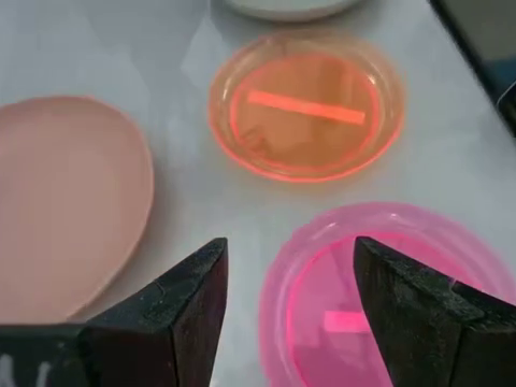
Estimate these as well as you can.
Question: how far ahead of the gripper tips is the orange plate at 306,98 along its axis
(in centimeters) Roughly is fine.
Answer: 22

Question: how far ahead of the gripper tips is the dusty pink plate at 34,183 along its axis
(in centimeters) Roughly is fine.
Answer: 17

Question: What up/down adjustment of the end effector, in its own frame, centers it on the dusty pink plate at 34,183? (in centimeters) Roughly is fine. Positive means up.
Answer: -3

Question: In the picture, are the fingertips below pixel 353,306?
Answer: no

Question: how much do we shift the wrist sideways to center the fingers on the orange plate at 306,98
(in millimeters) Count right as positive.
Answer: 29

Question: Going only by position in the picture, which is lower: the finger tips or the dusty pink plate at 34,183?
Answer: the finger tips

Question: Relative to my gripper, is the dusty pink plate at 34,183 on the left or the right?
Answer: left

